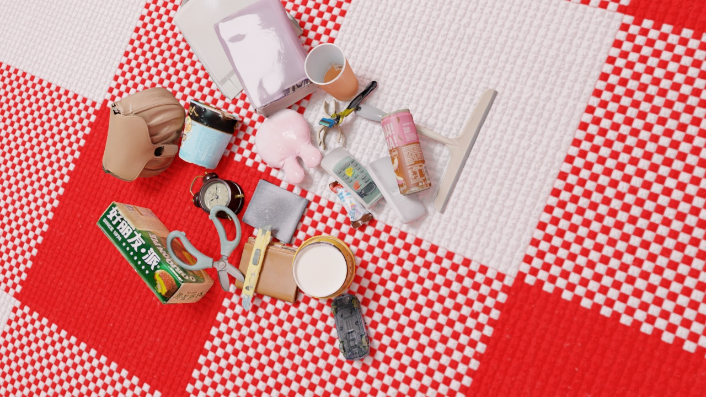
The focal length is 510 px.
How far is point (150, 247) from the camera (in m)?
0.995
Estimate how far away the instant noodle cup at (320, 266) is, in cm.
90.5
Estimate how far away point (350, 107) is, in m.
0.969
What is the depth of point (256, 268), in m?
0.973
